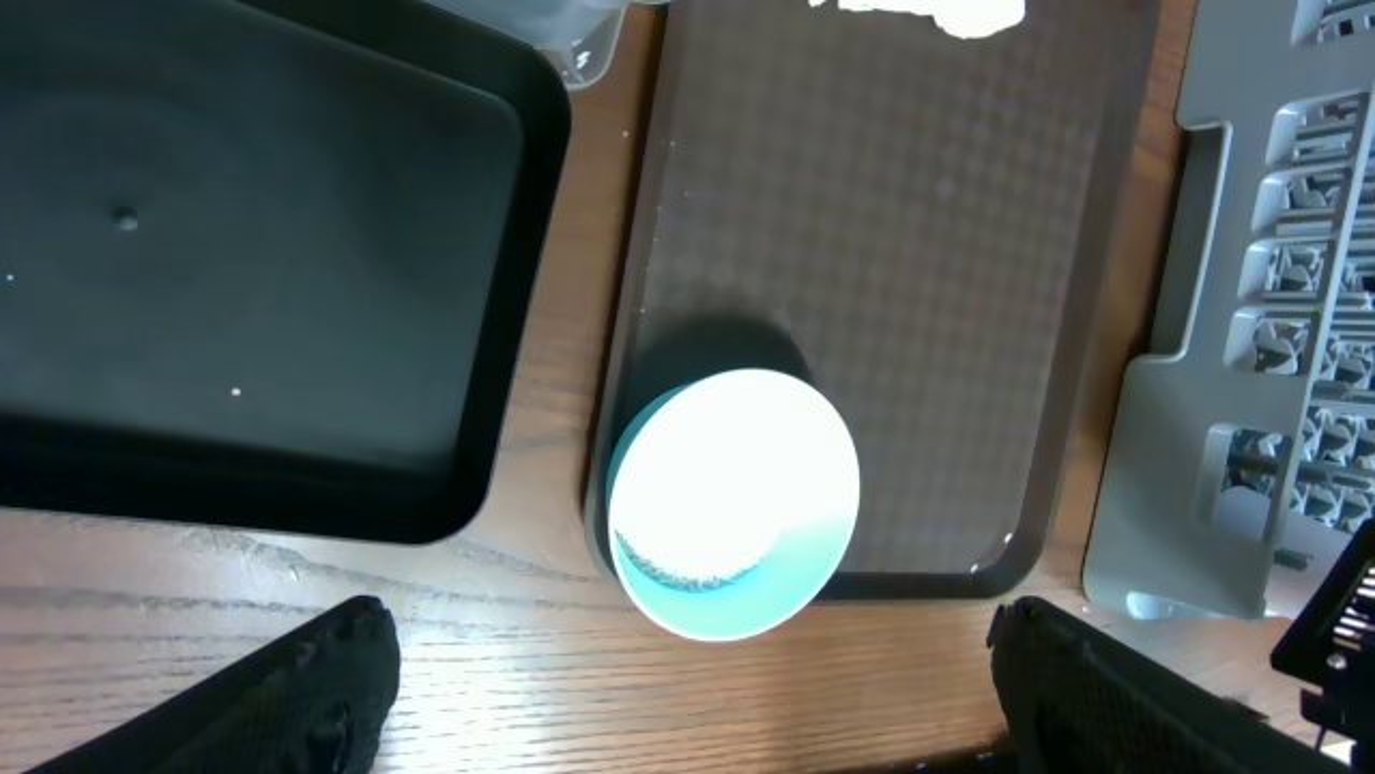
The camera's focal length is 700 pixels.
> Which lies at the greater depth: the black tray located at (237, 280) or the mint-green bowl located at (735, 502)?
mint-green bowl
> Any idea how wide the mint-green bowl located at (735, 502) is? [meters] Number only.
0.116
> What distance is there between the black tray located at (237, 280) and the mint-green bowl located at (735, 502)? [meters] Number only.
0.225
